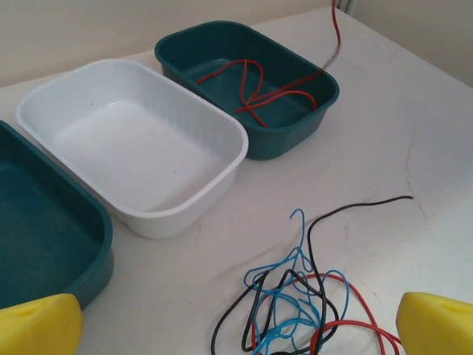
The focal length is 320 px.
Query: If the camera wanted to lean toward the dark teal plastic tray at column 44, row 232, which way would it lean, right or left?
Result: Left
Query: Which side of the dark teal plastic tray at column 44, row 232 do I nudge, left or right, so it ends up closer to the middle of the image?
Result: Left
